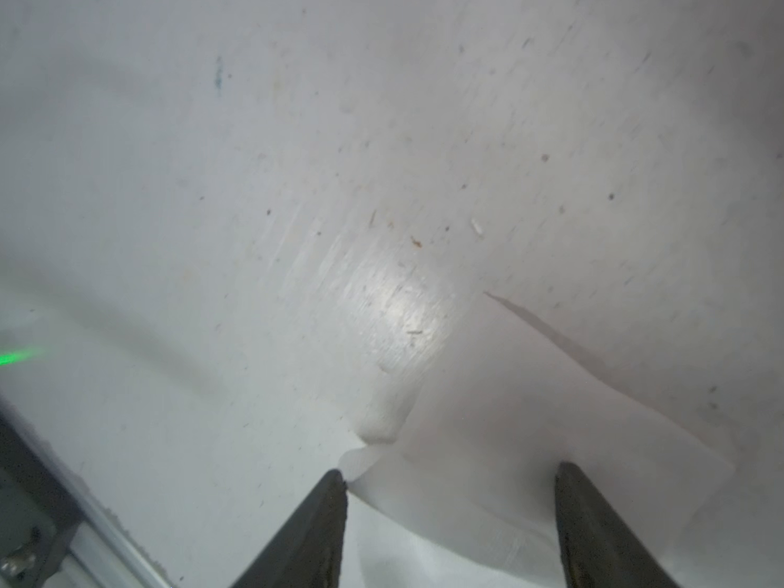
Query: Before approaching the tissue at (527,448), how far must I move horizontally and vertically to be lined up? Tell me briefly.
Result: 2.7 centimeters right and 0.8 centimeters up in the tool frame.
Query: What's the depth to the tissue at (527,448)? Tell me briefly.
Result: The camera is 9.6 centimeters from the tissue at (527,448).
